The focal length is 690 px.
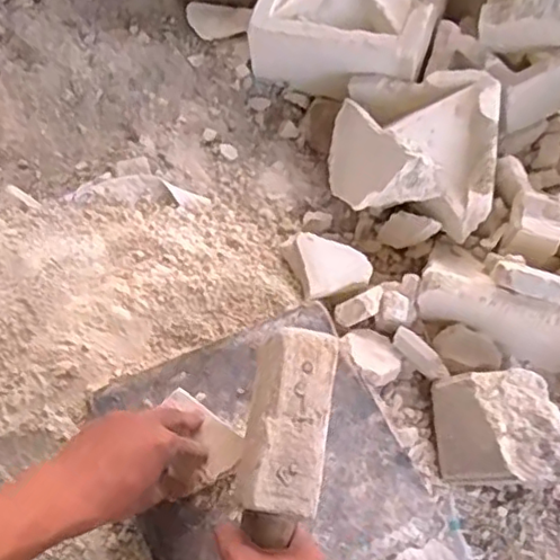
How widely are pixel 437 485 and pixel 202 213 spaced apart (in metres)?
0.381

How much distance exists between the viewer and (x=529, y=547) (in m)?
0.664

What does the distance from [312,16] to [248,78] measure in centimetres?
10.6

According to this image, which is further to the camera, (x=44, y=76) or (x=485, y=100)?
(x=44, y=76)

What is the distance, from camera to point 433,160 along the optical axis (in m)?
0.748

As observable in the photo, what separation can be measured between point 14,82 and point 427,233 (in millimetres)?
552

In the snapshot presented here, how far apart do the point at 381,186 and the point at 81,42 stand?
1.502 ft

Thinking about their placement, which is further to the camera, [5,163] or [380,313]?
[5,163]

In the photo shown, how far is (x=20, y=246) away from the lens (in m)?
0.694

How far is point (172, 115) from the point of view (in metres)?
0.874

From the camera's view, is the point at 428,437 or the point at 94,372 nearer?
the point at 94,372

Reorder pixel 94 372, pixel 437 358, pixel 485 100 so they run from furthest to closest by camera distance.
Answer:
pixel 485 100, pixel 437 358, pixel 94 372

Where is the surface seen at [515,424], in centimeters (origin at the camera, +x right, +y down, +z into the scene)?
(21.0, 13.1, 63.1)

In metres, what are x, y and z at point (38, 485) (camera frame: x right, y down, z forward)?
(-0.152, 0.129, 0.411)

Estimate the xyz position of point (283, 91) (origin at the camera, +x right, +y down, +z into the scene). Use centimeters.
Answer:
(0.2, -23.3, 90.0)

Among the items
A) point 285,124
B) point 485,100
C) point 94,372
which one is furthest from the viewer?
point 285,124

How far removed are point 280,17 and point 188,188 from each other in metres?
0.222

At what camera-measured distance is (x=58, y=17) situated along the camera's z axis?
3.098 feet

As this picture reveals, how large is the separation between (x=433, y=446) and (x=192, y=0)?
639 millimetres

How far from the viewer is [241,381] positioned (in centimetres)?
65.0

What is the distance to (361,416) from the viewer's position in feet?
2.086

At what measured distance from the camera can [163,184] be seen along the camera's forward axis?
800 millimetres

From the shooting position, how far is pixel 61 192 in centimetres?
80.9
